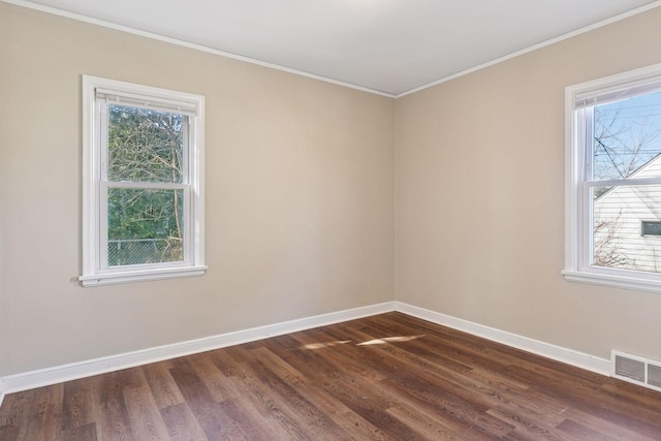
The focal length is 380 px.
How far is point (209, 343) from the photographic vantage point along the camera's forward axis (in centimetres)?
326

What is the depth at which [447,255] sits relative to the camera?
3930mm

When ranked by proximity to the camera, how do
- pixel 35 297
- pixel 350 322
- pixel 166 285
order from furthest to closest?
pixel 350 322 > pixel 166 285 > pixel 35 297

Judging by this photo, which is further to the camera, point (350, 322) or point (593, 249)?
point (350, 322)

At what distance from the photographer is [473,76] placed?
11.9ft

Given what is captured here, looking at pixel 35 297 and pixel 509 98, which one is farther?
pixel 509 98

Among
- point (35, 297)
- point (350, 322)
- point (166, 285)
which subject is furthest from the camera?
point (350, 322)

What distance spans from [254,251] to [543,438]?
8.31 ft

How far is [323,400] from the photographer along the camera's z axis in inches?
95.4

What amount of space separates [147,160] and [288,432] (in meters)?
2.28

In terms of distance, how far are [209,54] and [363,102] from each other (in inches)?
67.6

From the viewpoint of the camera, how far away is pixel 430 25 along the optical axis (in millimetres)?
2816

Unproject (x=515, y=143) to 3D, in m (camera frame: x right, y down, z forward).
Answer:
(1.62, -0.68, 3.31)

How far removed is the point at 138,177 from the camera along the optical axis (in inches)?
119

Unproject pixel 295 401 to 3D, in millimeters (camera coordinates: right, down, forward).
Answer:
(-220, 1152, 2408)

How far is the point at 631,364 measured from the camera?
262cm

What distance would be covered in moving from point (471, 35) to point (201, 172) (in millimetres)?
2442

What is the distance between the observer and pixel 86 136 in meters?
2.73

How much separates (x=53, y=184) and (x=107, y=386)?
1.45 metres

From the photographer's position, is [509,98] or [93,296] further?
[509,98]

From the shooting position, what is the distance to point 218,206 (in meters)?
3.30

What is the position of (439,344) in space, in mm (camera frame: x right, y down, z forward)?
(978, 1113, 3393)

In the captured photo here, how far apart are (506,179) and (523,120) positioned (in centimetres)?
52
